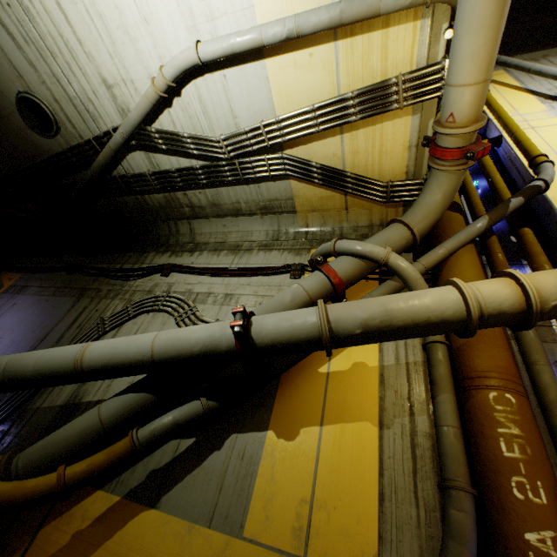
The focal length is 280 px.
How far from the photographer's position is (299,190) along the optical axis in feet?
18.4

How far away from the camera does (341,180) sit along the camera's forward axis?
515 cm

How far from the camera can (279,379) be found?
393 cm

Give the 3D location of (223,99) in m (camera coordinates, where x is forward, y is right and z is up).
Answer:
(4.70, -0.93, 3.02)

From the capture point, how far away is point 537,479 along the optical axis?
248 cm

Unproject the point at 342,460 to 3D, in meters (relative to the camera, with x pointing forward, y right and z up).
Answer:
(3.10, 0.71, -2.03)

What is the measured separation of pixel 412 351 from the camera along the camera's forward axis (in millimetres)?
3783

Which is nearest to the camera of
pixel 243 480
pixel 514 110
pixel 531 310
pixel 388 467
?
pixel 531 310

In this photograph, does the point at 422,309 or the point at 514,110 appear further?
the point at 514,110

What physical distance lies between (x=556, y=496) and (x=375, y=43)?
17.5 feet

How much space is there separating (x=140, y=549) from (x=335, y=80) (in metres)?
6.38

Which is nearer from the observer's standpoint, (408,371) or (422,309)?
(422,309)

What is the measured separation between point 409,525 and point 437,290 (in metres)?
2.28

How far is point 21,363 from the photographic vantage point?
3576mm

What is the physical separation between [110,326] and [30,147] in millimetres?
4798

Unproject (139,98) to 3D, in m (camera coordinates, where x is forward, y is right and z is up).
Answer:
(5.02, -2.50, 3.24)

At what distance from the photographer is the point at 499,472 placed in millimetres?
2582

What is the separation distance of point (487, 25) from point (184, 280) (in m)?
5.87

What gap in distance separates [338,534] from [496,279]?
9.81 ft

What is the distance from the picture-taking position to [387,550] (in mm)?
2553

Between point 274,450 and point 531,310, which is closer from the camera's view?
point 531,310

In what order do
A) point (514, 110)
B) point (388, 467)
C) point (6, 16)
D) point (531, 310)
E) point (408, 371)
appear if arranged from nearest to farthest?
1. point (531, 310)
2. point (388, 467)
3. point (408, 371)
4. point (6, 16)
5. point (514, 110)

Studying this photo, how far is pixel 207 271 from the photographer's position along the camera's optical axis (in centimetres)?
586
